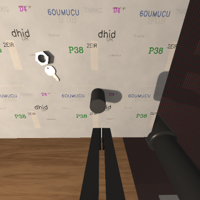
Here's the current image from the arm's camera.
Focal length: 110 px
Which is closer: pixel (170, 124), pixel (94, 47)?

pixel (94, 47)

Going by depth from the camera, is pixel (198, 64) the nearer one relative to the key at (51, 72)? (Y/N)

N

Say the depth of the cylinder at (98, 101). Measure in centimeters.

approximately 23.0 centimetres

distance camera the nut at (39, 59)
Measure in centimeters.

approximately 24.3 centimetres

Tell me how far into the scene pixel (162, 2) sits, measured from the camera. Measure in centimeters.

approximately 20.7 centimetres

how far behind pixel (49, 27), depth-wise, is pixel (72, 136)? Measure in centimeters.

approximately 13.7 centimetres

